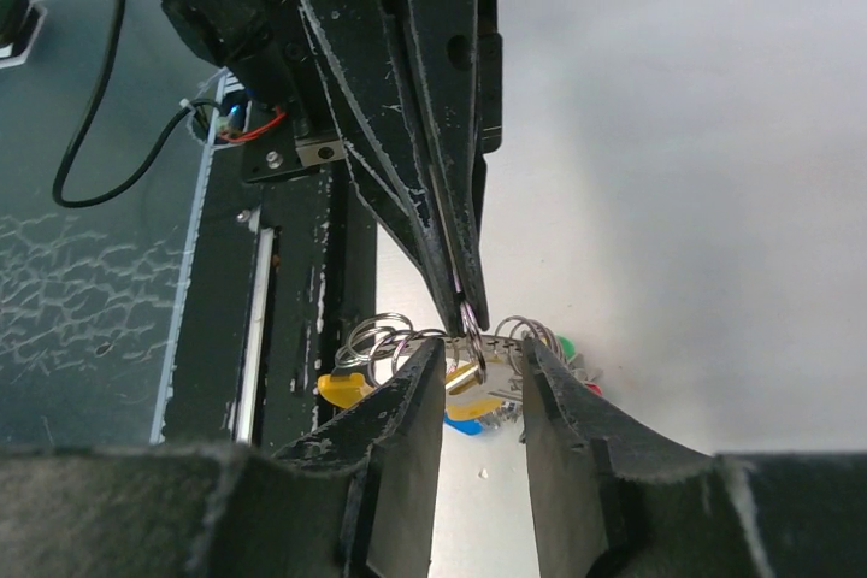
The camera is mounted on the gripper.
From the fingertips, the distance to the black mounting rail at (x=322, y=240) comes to 28.8 cm.
